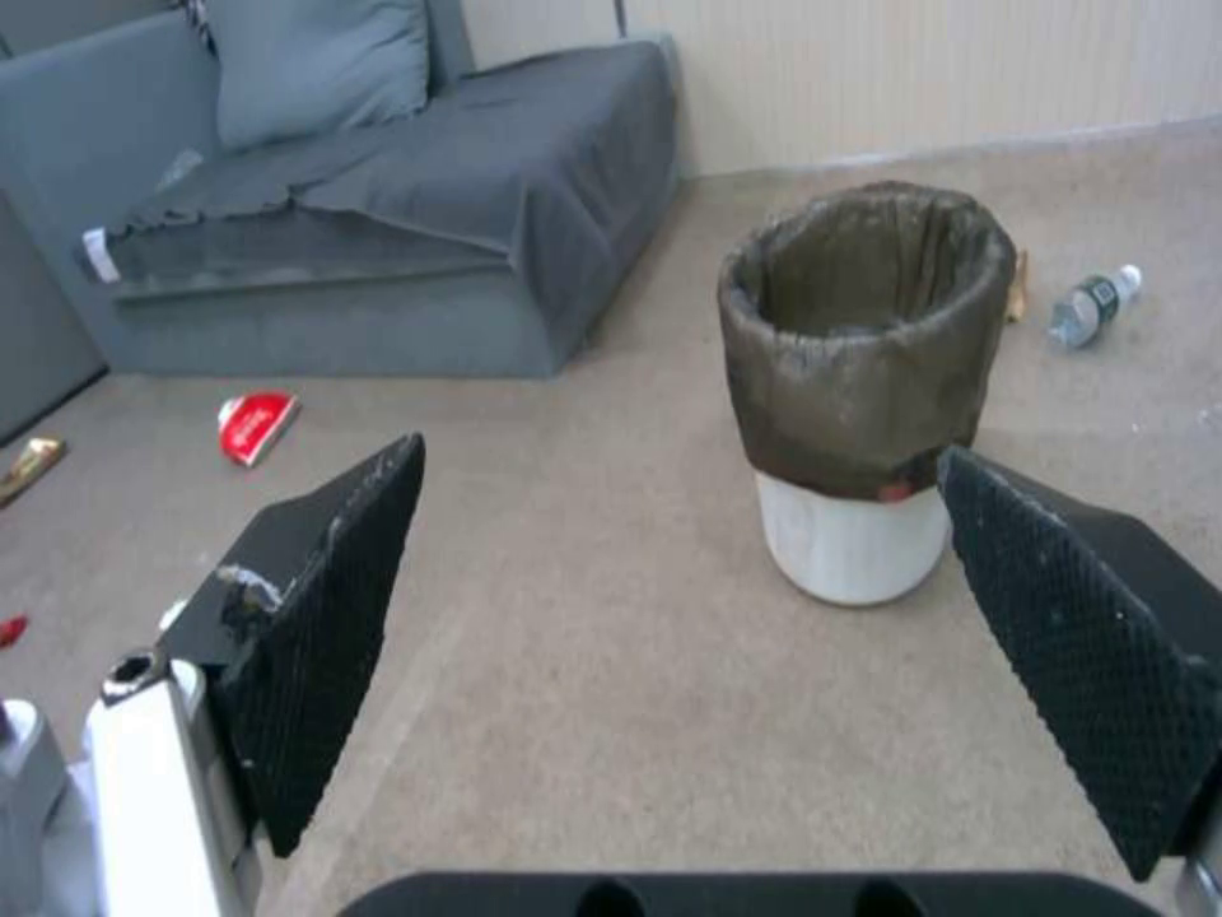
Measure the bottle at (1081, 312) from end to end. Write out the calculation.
Real span ≈ 15.1 cm
Edge pixels: (1054, 339), (1133, 265)
Span in pixels = sqrt((1133 - 1054)^2 + (339 - 265)^2) = 108 px
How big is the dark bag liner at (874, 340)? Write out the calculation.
Real span ≈ 22.9 cm
Edge pixels: (720, 308), (990, 364)
Span in pixels = sqrt((990 - 720)^2 + (364 - 308)^2) = 276 px
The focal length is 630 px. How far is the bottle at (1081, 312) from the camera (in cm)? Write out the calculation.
Distance = focal length * real span / span in pixels = 630 * 15.1 / 108 = 88.1 cm
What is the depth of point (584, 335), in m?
1.195
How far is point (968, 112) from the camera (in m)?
1.382
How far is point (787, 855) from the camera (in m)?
0.503
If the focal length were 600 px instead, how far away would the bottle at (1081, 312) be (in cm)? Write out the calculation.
Distance = focal length * real span / span in pixels = 600 * 15.1 / 108 = 83.9 cm
